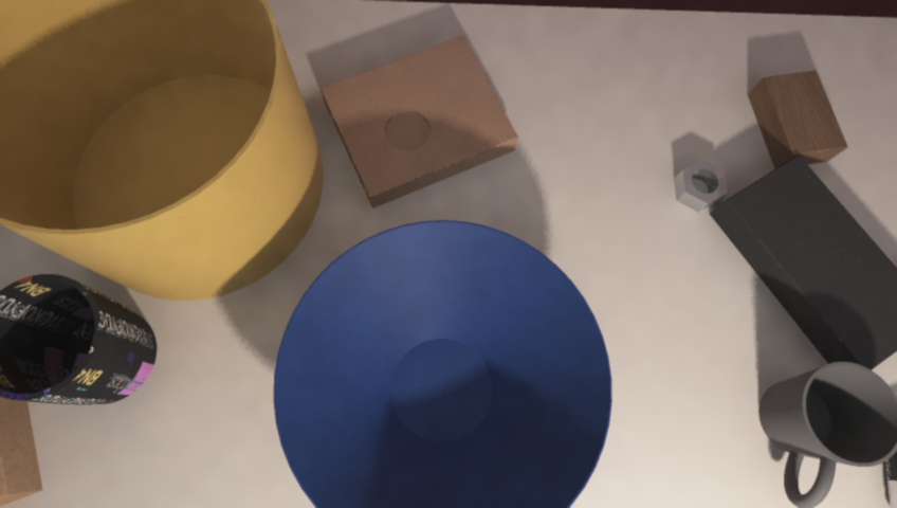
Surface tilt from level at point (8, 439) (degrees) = 90
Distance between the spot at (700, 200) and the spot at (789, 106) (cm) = 12.9
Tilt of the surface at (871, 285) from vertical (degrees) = 90
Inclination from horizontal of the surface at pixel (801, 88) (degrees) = 0
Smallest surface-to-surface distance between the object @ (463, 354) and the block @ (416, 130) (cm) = 8.2
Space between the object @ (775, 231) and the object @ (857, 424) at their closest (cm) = 2.2
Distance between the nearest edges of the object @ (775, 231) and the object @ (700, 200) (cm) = 0.6
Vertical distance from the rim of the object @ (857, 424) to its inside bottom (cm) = 6.7
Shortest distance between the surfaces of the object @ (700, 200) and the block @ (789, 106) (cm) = 6.1
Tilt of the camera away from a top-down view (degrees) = 18
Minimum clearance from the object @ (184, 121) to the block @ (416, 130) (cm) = 2.1
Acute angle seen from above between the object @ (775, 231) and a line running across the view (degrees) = 58
